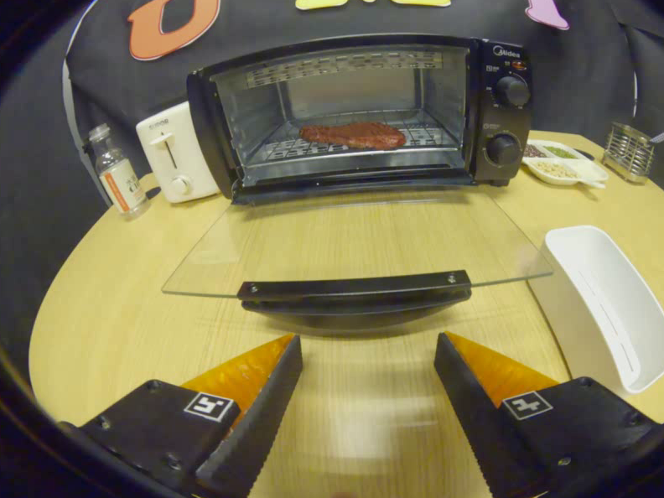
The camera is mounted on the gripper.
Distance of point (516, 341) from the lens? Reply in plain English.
Measured from the camera, point (516, 341) is 14.5 centimeters away.
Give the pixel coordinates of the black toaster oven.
(363, 113)
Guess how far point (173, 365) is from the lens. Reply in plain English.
As far as I can tell, point (173, 365) is 16.1 centimeters from the camera.
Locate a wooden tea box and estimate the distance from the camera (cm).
I don't see a wooden tea box.
